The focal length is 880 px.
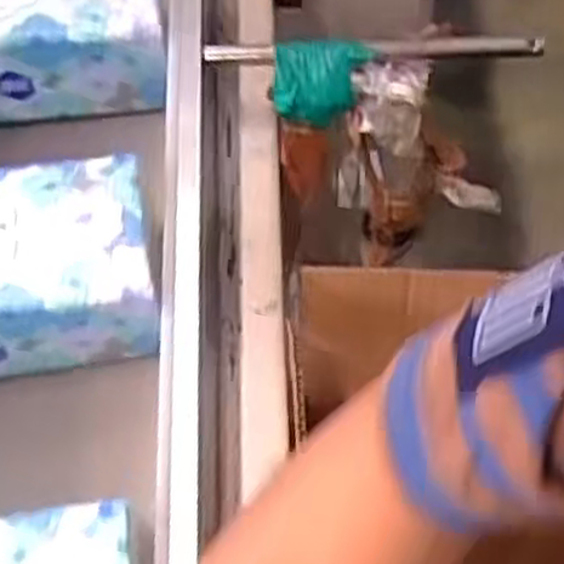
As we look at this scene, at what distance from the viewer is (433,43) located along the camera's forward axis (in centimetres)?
53.4

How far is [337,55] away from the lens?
523 millimetres

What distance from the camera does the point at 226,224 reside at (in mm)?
531

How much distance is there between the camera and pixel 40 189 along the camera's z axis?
17.84 inches

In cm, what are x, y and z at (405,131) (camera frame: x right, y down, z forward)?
(7.4, -8.7, 52.9)

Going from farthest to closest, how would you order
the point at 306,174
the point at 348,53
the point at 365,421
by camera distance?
the point at 306,174
the point at 348,53
the point at 365,421

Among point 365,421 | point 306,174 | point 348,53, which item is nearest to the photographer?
point 365,421

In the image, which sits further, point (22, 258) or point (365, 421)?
point (22, 258)

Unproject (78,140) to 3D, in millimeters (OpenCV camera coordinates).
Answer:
(-120, -82, 567)

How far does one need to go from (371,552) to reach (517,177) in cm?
159.0

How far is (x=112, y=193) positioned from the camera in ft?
1.479

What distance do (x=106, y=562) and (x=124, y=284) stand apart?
134mm

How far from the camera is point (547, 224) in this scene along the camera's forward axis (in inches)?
72.26

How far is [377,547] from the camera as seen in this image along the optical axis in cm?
28.6

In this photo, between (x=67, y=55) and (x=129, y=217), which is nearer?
(x=129, y=217)

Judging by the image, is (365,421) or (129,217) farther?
(129,217)

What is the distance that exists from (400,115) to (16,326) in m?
0.243

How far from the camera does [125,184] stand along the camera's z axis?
0.454 metres

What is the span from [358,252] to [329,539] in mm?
676

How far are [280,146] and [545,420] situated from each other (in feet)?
1.134

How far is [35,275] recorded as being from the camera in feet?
1.409

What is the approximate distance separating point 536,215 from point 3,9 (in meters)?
1.465

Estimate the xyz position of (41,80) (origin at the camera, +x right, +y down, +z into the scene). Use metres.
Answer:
(-0.132, -0.110, 0.535)
